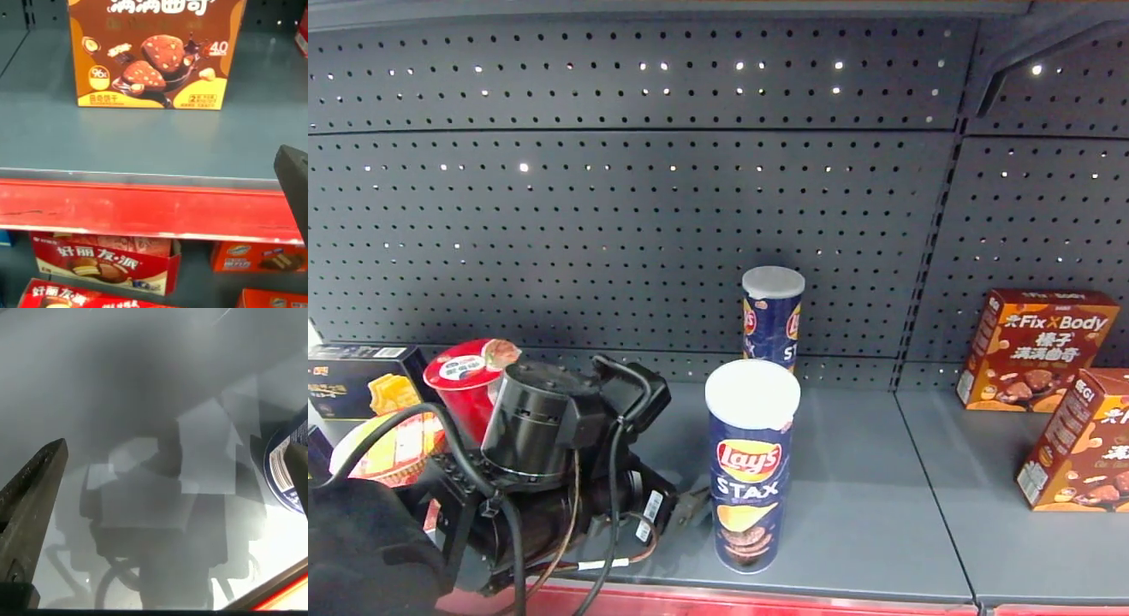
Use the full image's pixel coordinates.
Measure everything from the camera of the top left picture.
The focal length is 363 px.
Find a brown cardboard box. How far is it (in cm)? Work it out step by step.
Position in the image: (156, 32)
Edges: (70, 37), (237, 37)
Size in pixels = 237 - 70 = 167 px
Physical size ~ 13.7 cm
Depth = focal length * physical size / size in pixels = 363 * 13.7 / 167 = 29.8 cm
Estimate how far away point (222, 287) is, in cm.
67.1
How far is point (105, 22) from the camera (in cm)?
29.2
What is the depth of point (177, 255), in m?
0.596
